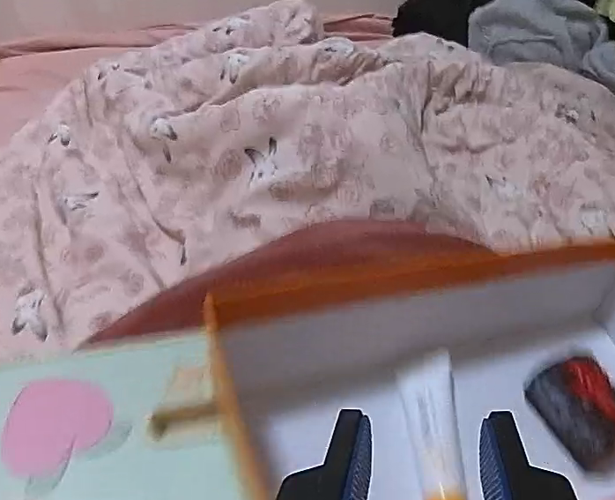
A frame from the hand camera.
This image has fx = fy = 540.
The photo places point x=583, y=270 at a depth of two hundred seventy millimetres.
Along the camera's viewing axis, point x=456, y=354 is two hundred seventy-six millimetres out.
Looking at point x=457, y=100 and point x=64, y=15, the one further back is point x=64, y=15.
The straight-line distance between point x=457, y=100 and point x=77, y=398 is eight hundred sixty-seven millimetres.
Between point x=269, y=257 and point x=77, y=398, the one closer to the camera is point x=77, y=398.
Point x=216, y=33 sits one thousand sixty-six millimetres from the camera.
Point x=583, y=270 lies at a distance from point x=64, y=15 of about one thousand three hundred ninety-nine millimetres.
